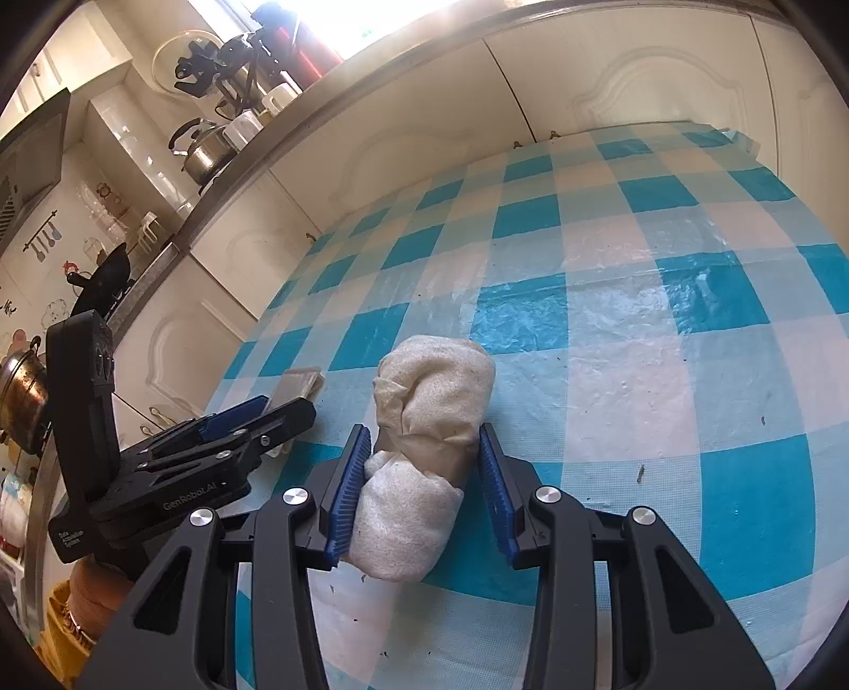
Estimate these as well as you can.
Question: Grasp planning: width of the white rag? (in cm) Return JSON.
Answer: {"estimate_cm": 3.6}

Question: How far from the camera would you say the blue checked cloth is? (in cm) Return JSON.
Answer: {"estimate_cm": 13.5}

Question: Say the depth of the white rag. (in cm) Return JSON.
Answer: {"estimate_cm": 11.8}

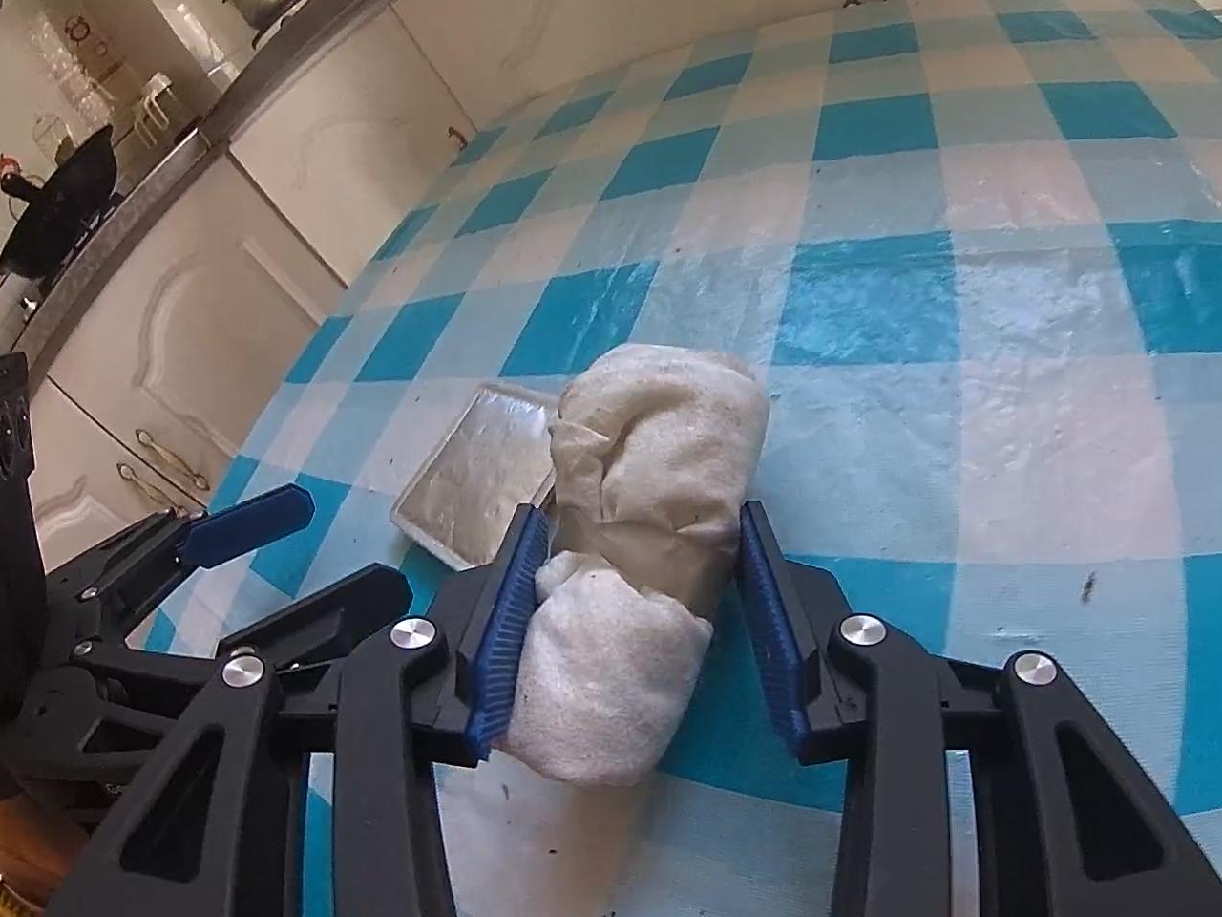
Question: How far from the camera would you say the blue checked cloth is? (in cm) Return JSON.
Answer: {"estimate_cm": 13.8}

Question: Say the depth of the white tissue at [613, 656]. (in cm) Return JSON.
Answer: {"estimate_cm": 9.3}

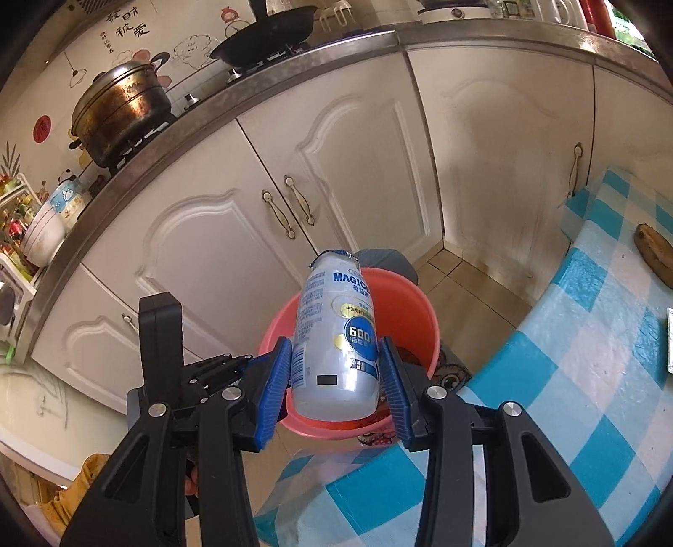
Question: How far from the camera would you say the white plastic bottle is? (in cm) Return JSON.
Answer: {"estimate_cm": 10.5}

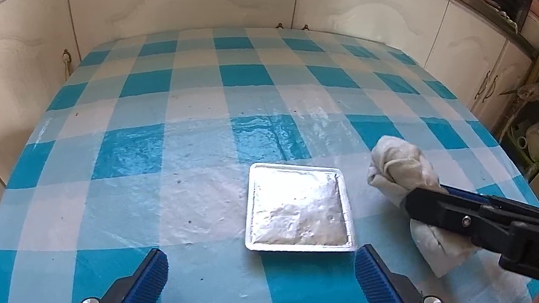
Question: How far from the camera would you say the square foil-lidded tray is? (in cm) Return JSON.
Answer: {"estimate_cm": 15.1}

